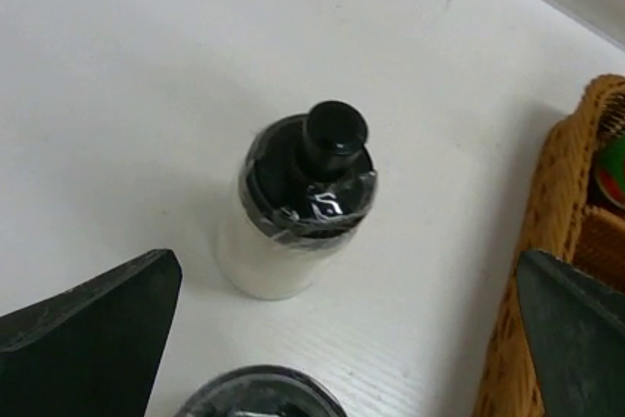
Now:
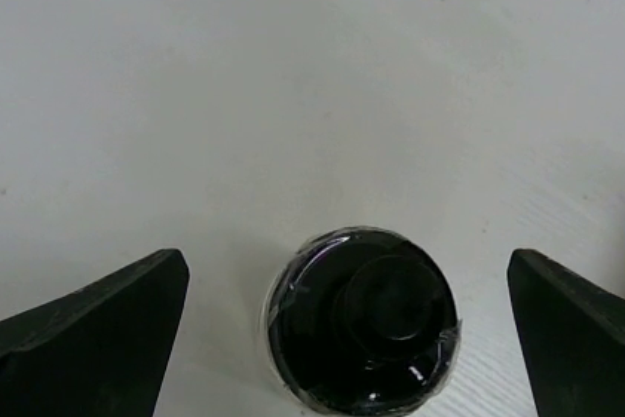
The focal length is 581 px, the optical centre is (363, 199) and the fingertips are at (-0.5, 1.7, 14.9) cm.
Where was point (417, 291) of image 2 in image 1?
[351, 121]
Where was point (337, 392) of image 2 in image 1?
[300, 209]
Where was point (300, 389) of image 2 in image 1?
[273, 210]
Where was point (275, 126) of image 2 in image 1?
[212, 98]
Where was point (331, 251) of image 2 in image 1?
[285, 124]
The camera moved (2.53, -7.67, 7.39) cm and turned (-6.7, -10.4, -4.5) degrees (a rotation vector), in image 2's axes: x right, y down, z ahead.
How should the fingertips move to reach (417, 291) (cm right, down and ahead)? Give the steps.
Same point in image 1: (351, 121)
Lens distortion: small
With the camera's turn undone = (351, 121) rotated by (6.7, 10.4, 4.5) degrees = (467, 52)
Shift in y = 52 - 291 = -239 px
Pixels from centre = 52 - 199 = -147 px
Depth = (focal length · move down - pixels from centre · move ahead) / shift = (581 · (-7.67) - (-147) · 7.39) / (-239) = (-4456.27 - (-1086.33)) / (-239) = -3369.94 / (-239) = 14.1 cm
Right of the camera = (x - centre x) · depth / focal length = (417 - 363) · 14.1 / 581 = 1.3 cm
Down from the camera = (y - centre y) · depth / focal length = (291 - 199) · 14.1 / 581 = 2.2 cm
From the fingertips = (right, down, depth) - fingertips = (1.3, 2.2, 14.1) - (-0.5, 1.7, 14.9) = (1.8, 0.5, -0.8) cm
If I closed now, would that point be between the fingertips? yes
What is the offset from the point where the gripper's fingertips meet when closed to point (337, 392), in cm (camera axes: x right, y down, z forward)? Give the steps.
Same point in image 1: (300, 209)
Lens distortion: small
With the camera's turn undone = (300, 209) rotated by (6.7, 10.4, 4.5) degrees = (408, 140)
Shift in y = 140 - 392 = -252 px
Pixels from centre = 140 - 199 = -59 px
Depth = (focal length · move down - pixels from centre · move ahead) / shift = (581 · (-7.67) - (-59) · 7.39) / (-252) = (-4456.27 - (-436.01)) / (-252) = -4020.26 / (-252) = 16.0 cm
Right of the camera = (x - centre x) · depth / focal length = (337 - 363) · 16.0 / 581 = -0.7 cm
Down from the camera = (y - centre y) · depth / focal length = (392 - 199) · 16.0 / 581 = 5.3 cm
From the fingertips = (right, down, depth) - fingertips = (-0.7, 5.3, 16.0) - (-0.5, 1.7, 14.9) = (-0.2, 3.6, 1.1) cm
If I closed now, would that point be between the fingertips? no
